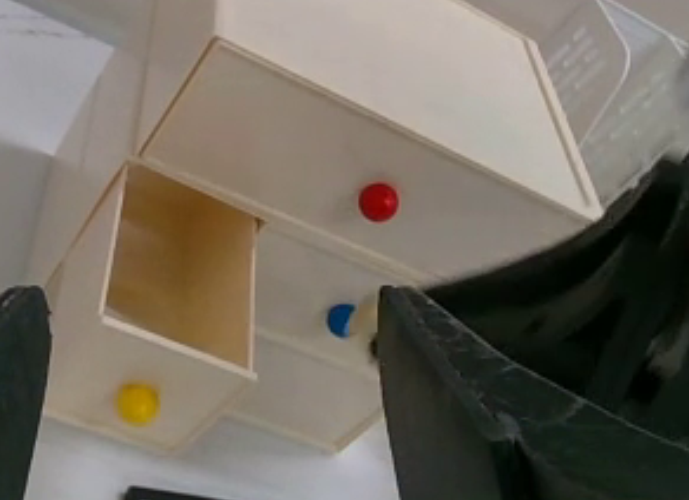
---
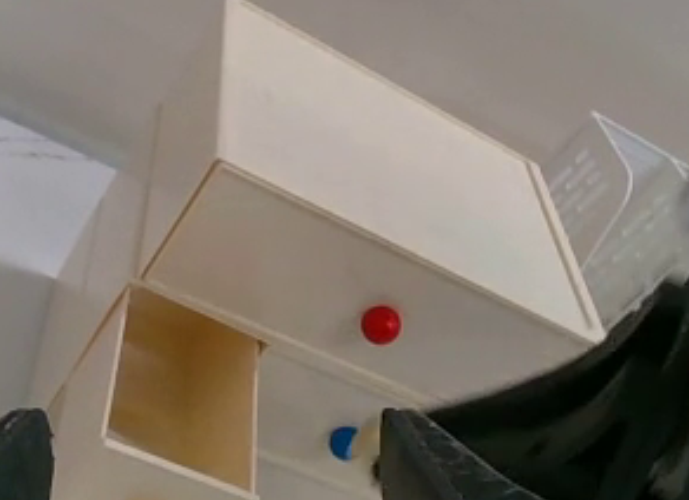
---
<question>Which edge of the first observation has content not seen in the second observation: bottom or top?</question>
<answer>bottom</answer>
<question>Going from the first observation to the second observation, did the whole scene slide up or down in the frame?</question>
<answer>down</answer>
